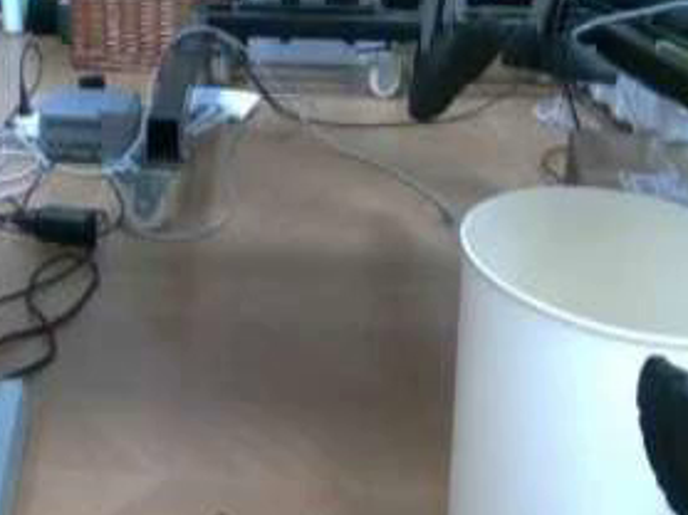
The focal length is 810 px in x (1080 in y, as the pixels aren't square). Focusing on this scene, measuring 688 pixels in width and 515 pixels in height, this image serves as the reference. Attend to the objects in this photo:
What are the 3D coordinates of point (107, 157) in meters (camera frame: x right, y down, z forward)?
(-0.447, -0.143, 1.483)

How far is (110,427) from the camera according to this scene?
0.841 metres

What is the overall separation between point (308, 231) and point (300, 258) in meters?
0.087

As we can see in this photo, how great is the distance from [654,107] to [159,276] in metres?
1.067

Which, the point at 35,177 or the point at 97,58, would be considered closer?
the point at 35,177

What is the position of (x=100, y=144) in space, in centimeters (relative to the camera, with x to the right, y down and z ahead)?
(-45.9, -16.0, 147.6)

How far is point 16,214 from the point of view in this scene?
4.053 feet

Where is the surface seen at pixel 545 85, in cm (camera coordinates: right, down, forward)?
(48.0, -30.9, 210.1)

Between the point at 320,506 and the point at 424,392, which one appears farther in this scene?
the point at 424,392

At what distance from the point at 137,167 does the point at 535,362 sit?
831 millimetres

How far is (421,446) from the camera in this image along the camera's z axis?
863 millimetres

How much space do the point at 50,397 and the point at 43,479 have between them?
0.418 feet

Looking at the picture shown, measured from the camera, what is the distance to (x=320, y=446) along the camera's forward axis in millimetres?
847

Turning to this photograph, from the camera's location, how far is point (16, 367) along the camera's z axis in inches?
36.27

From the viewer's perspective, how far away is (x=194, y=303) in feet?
3.564

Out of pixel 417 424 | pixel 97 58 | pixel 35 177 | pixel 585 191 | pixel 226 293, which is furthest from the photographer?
pixel 97 58

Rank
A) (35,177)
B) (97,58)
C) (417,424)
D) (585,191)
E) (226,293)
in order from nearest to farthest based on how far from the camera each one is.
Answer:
(585,191)
(417,424)
(226,293)
(35,177)
(97,58)

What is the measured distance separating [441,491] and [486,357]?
0.267 meters

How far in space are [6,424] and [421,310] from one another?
0.572 m

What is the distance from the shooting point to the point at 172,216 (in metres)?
1.310

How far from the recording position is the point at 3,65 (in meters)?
2.068

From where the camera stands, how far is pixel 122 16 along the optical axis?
199.2 cm

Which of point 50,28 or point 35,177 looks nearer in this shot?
point 35,177
